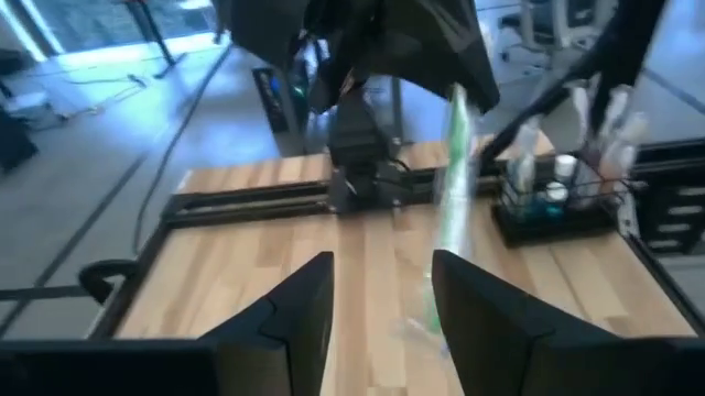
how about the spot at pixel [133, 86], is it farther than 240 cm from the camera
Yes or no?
yes
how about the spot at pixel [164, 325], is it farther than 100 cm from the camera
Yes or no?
no
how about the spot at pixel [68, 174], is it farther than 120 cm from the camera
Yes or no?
yes
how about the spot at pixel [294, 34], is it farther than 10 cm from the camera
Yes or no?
yes
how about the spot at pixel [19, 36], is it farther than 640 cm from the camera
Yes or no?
no
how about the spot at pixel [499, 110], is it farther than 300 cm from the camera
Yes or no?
no
